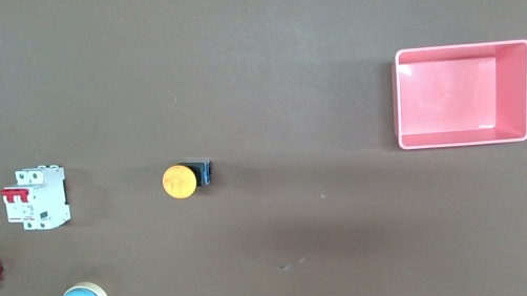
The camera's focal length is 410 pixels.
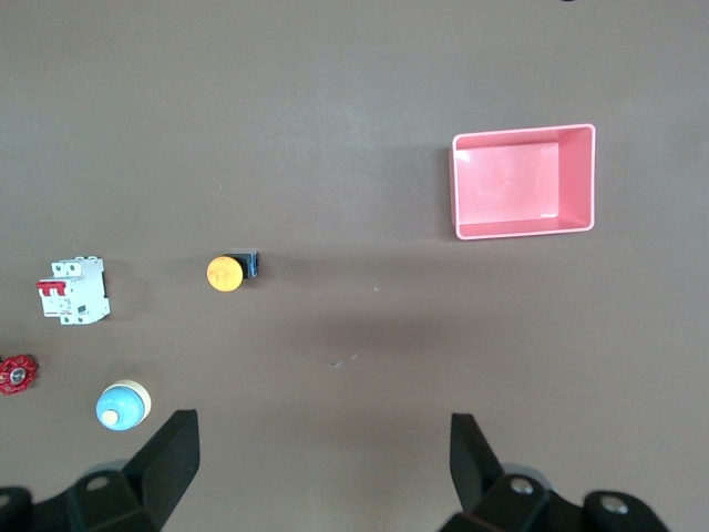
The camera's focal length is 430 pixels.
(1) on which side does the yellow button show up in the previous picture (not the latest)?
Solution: left
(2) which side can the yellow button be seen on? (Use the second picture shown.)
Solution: left
